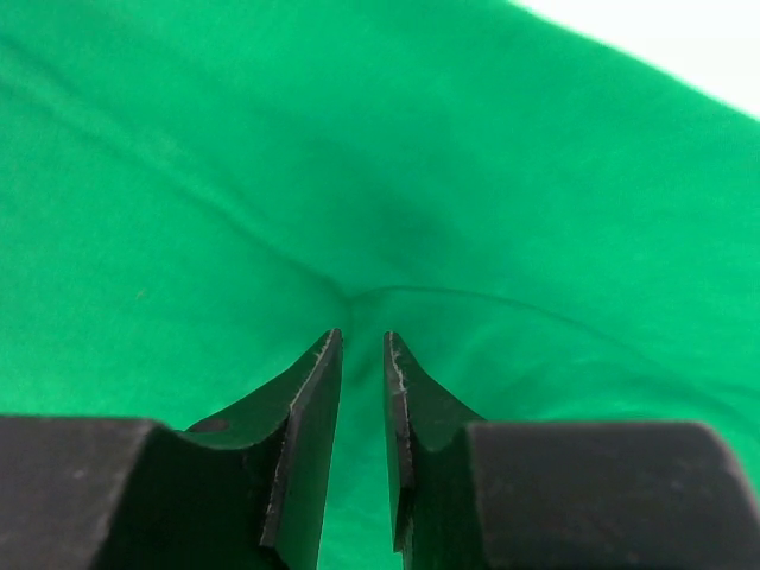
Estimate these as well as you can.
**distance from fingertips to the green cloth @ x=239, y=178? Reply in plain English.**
The green cloth is 85 millimetres away.

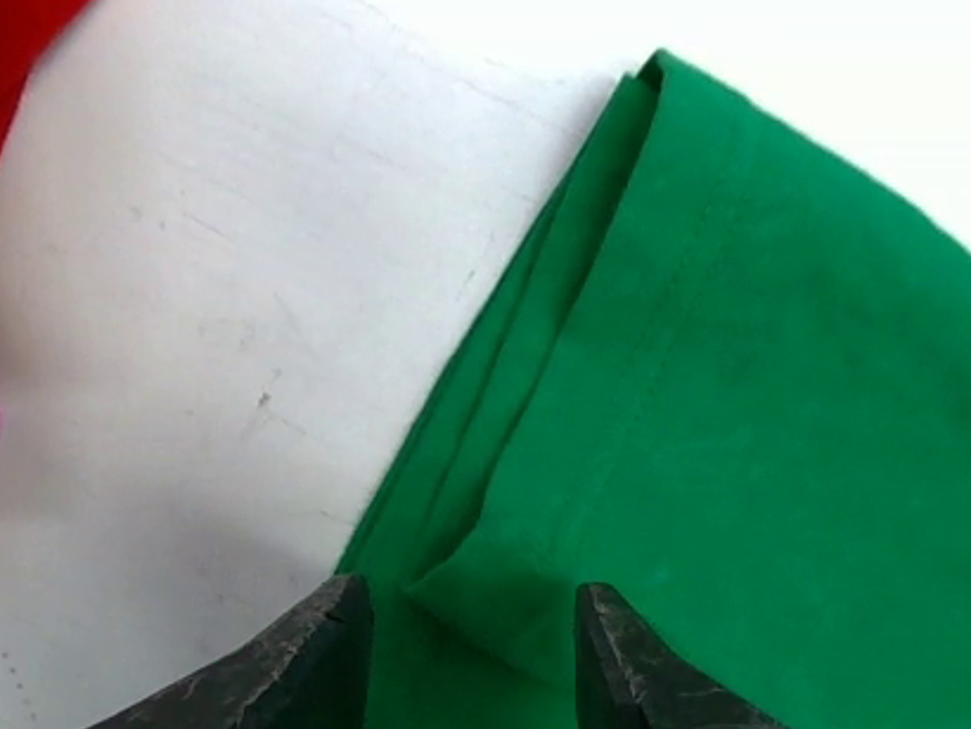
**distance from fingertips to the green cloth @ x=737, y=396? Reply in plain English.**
The green cloth is 75 millimetres away.

